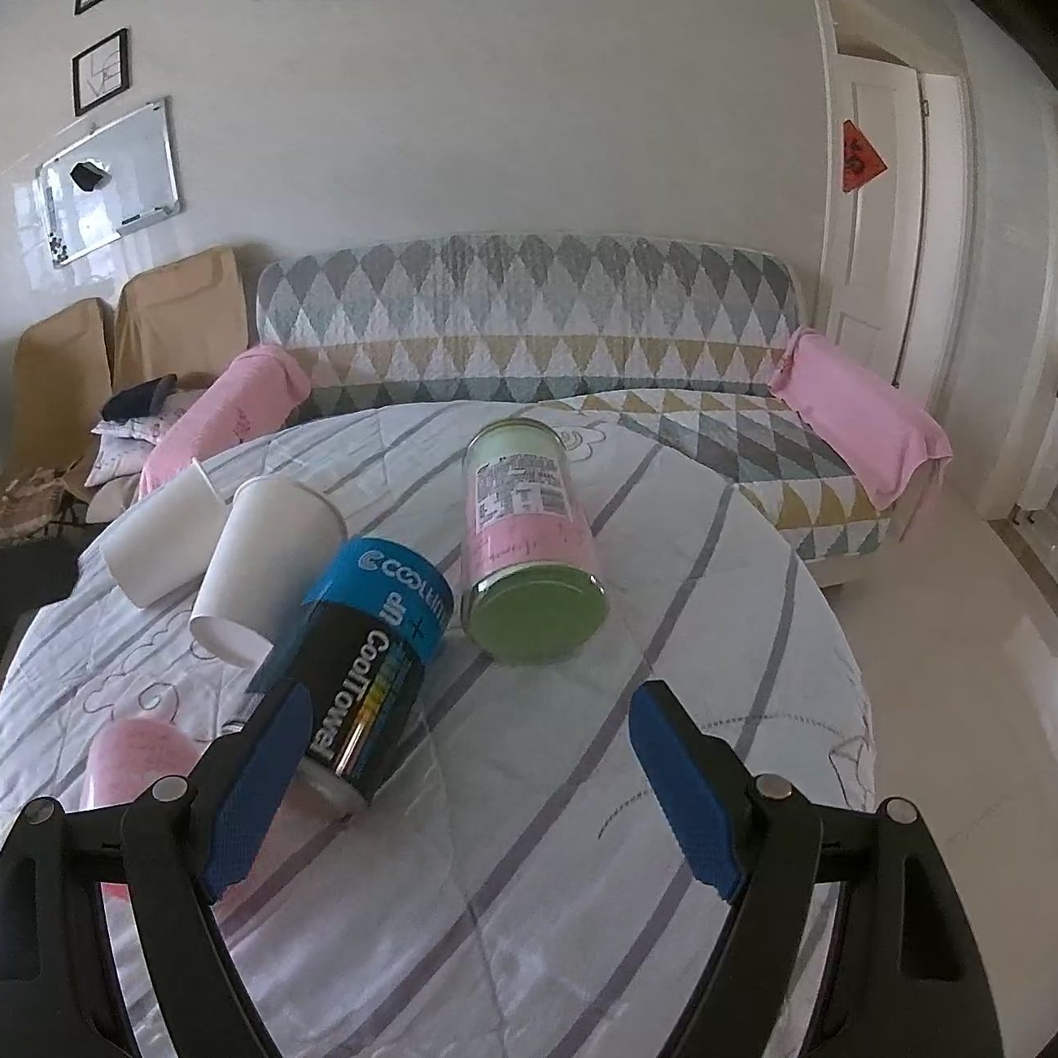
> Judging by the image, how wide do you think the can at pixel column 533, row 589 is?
60 millimeters
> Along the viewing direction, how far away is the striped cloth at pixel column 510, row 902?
153 millimeters
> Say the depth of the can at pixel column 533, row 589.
206 millimeters
